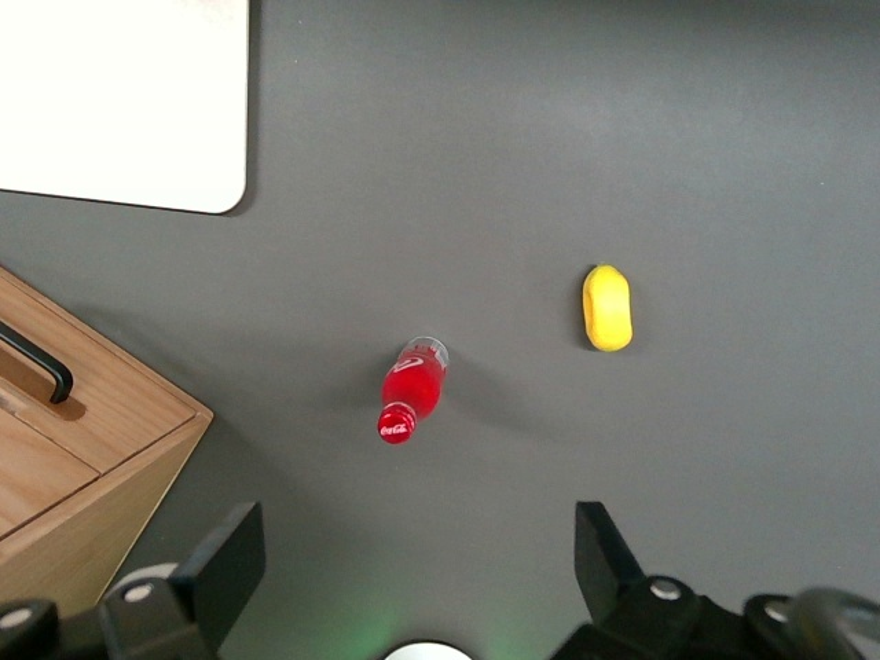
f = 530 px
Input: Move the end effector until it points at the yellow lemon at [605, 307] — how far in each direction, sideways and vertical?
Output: To face the yellow lemon at [605, 307] head-on, the hand should translate 6.2 in to the right and 1.2 in up.
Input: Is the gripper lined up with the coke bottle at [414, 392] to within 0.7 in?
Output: no
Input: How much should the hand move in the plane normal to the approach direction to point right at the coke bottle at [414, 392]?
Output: To line the gripper up with the coke bottle at [414, 392] in its own frame, it should move 0.7 in to the left and 1.4 in down.
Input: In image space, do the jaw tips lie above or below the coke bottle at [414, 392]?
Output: In the frame, the jaw tips are below the coke bottle at [414, 392].
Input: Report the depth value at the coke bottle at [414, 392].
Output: In this image, the depth of the coke bottle at [414, 392] is roughly 17.4 in.
